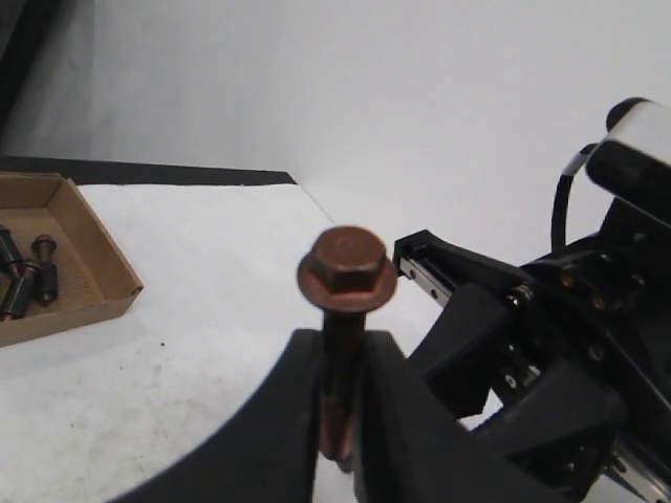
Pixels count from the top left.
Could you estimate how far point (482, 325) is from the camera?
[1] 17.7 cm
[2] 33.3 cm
[1] 17.7 cm
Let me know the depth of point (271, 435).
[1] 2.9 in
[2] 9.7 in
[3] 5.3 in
[1] 2.9 in
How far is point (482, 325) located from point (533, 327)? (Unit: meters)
0.018 m
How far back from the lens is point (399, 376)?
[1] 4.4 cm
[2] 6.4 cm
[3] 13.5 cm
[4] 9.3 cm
[4] 9.3 cm
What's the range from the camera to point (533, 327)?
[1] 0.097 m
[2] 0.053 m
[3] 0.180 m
[3] 0.180 m
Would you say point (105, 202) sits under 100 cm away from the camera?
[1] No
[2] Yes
[2] Yes
